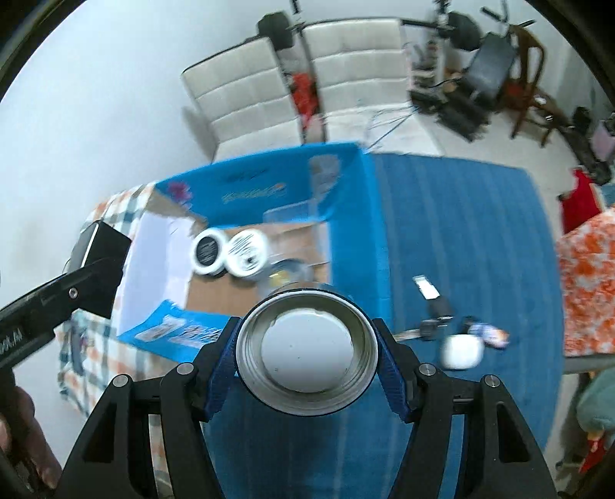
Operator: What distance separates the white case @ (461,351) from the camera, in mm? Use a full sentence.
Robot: From the lens, the white case @ (461,351) is about 224 millimeters away.
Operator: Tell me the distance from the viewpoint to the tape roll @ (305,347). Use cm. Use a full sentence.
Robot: Measured from the camera, the tape roll @ (305,347) is 9.4 centimeters away.
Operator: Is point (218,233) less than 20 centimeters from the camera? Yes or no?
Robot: No
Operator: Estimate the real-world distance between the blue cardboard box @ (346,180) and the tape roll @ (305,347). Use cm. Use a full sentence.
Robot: The segment joining the blue cardboard box @ (346,180) and the tape roll @ (305,347) has a length of 23.0 centimeters.
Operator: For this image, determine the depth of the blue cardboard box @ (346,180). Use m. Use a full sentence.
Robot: The estimated depth of the blue cardboard box @ (346,180) from the camera is 0.275 meters.
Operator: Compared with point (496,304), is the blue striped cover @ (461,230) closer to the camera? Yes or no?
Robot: No
